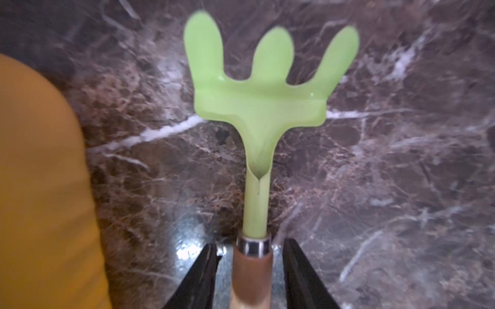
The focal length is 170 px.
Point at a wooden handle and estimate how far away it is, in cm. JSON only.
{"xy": [251, 269], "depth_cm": 8.8}
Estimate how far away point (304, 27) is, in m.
0.095
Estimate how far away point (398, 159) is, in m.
0.106
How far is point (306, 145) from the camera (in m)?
0.103
